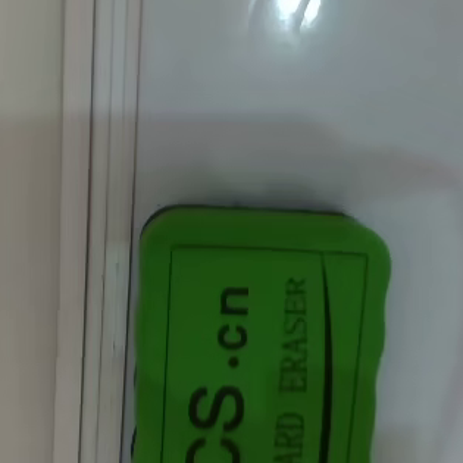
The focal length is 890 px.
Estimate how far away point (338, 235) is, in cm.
20.0
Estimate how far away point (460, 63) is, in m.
0.22
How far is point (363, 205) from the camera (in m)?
0.22
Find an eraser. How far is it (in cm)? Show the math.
Location: (250, 437)
Endpoints: (138, 430), (371, 440)
Size in the image = √((371 − 138)² + (440 − 430)²) = 233 px
Real size ≈ 5.5 cm
Depth = focal length × real size / size in the image = 890 × 5.5 / 233 = 21.0 cm
